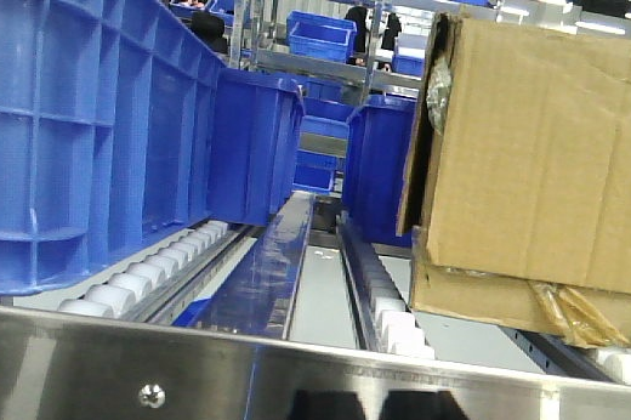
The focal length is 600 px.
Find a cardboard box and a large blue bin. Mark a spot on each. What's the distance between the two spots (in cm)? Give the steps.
Cardboard box: pixel (579, 170), depth ≈ 40.0 cm
Large blue bin: pixel (95, 135), depth ≈ 31.9 cm
Difference across the image ≈ 28.4 cm
Depth difference = 40.0 − 31.9 = 8.1 cm
Distance = √(difference across the image² + depth difference²) = √(28.4² + 8.1²) = 29.5 cm
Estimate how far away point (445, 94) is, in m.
0.398
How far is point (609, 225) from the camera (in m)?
0.404
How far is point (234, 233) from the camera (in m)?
0.732
